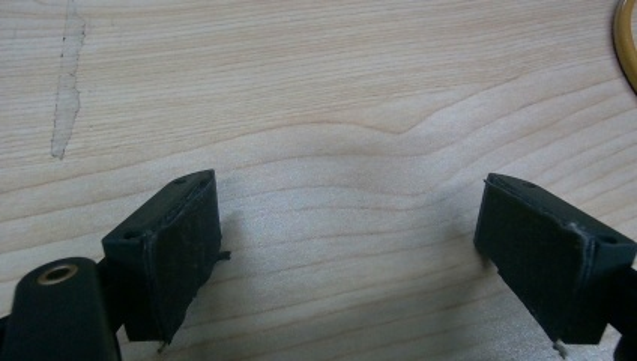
Operator: What depth would a depth sensor at the camera report for the point at (547, 167)?
Robot: 142 mm
Operator: Depth reading at the point at (523, 94)?
Robot: 155 mm
Operator: Which one is more distant from the lens: the point at (131, 250) or the point at (202, 239)?
Robot: the point at (202, 239)
Operator: Ranking the point at (422, 345) and the point at (561, 208) by distance from the camera, which comes out farther?
Robot: the point at (422, 345)
